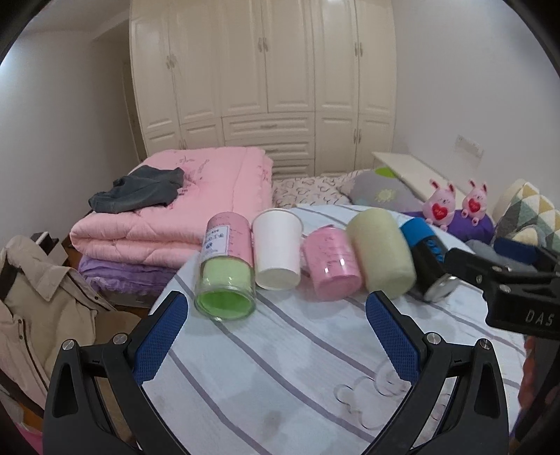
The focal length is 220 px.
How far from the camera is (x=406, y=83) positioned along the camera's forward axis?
4.138ft

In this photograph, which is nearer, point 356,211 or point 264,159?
point 356,211

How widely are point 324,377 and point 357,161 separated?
6.621ft

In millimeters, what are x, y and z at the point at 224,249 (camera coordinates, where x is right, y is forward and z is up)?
(-57, 235, -21)

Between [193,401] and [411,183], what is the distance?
1315mm

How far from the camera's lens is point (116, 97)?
206.0cm

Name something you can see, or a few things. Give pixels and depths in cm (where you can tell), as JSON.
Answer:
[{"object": "striped cloth", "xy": [280, 368], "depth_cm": 18.3}, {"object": "white paper cup", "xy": [277, 249], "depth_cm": 24.7}, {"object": "pale green cup", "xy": [380, 250], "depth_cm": 22.8}, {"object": "folded pink quilt", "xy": [196, 200], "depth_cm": 81.1}, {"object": "pink cup", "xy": [331, 263], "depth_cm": 22.5}, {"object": "beige jacket", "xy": [39, 301]}]

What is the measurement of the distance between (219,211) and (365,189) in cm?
81.5

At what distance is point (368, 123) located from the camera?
5.418 ft

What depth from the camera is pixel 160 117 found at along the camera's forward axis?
1541 millimetres

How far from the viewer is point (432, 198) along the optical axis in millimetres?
549

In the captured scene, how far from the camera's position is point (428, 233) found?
240 millimetres

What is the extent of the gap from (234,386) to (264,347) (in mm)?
55

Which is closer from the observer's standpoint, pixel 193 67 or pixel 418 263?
pixel 418 263

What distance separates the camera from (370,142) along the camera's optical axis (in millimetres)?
1755

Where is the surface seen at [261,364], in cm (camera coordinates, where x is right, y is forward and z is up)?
(-1.4, 18.7, -13.5)

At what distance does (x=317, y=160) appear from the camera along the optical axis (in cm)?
187.6

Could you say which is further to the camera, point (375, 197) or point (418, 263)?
point (375, 197)
